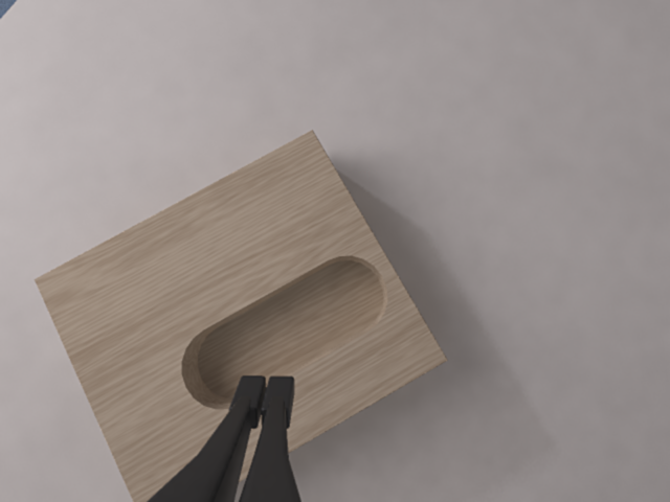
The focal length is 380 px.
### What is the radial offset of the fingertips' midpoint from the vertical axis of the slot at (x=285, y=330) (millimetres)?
About 14 millimetres

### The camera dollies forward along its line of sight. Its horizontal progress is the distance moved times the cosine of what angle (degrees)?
About 82 degrees

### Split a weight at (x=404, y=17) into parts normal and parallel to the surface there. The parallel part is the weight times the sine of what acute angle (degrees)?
About 0 degrees

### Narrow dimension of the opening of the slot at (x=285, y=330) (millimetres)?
About 44 millimetres

